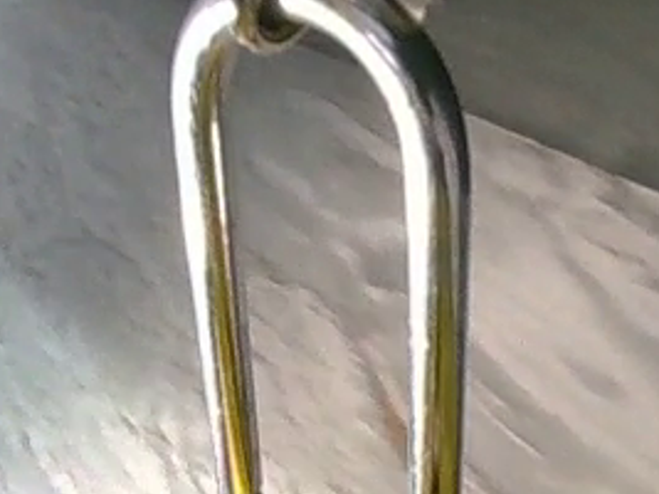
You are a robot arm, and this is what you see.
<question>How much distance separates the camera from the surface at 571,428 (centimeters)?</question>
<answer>Around 10.3 centimeters.</answer>
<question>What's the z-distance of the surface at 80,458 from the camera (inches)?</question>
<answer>Looks like 5.6 inches.</answer>
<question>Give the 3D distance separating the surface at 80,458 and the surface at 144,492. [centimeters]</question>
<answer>approx 1.4 centimeters</answer>
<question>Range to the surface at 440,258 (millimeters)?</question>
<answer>The depth is 65 millimeters.</answer>
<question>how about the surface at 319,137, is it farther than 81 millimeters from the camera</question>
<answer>Yes.</answer>
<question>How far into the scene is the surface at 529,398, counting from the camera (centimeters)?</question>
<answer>Roughly 10.6 centimeters.</answer>
